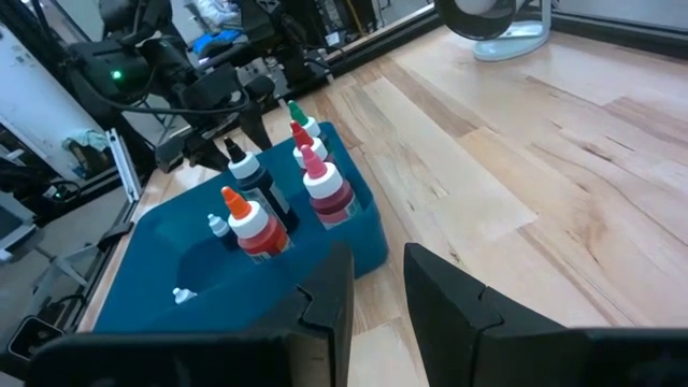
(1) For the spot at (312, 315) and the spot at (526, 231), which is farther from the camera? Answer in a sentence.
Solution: The spot at (526, 231), it's more distant.
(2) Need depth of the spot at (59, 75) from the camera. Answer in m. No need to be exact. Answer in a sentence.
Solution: The camera is 0.59 m from the spot at (59, 75).
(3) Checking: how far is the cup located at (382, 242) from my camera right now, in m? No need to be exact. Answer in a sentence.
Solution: I don't see any cup in this image.
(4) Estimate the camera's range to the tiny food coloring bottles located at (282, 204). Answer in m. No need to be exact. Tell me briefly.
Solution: Depth: 0.36 m.
